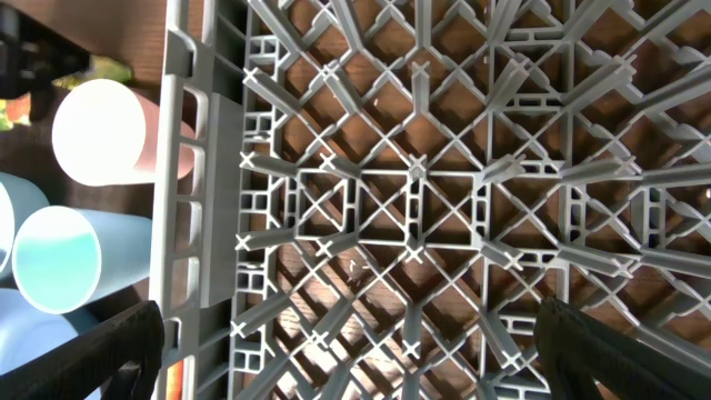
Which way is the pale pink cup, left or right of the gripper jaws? left
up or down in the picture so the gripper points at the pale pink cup up
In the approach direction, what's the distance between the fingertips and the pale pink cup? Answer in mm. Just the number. 181
